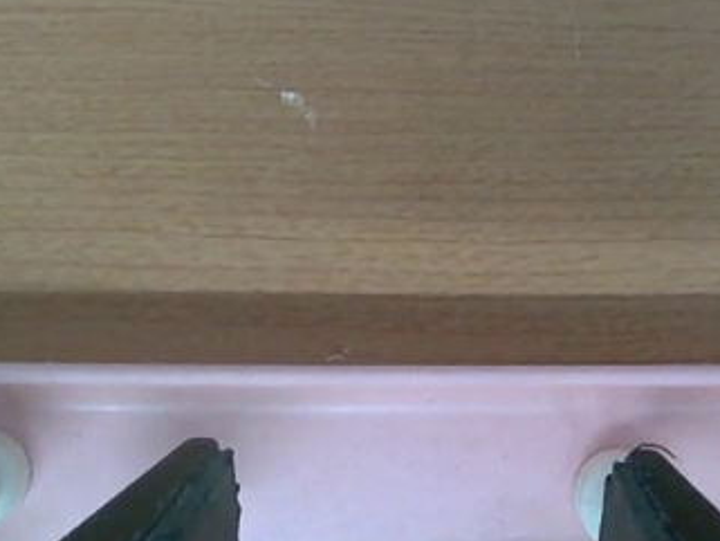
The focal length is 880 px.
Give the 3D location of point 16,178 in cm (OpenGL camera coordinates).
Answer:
(-6.4, 1.8, -16.8)

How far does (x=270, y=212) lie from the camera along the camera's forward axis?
166 mm

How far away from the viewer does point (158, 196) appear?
0.17 meters

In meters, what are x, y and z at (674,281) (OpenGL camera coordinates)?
(0.059, -0.002, -0.162)

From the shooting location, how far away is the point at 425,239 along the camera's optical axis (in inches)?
6.47

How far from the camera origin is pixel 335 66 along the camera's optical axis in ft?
0.54

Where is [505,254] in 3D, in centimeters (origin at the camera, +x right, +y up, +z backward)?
(2.7, 0.3, -16.4)

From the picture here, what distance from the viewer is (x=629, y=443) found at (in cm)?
16.2

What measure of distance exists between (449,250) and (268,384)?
4.1 cm

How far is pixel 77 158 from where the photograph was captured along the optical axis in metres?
0.17

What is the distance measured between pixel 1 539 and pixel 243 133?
3.38 inches

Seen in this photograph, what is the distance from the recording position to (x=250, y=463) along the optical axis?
16.6cm

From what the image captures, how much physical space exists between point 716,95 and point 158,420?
0.12 meters

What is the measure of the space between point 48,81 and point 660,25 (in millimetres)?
116

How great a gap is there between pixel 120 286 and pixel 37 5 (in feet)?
0.18

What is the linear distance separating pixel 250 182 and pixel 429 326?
0.141 ft

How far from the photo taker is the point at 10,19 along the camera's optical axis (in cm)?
16.6

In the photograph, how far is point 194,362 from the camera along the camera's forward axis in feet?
0.55
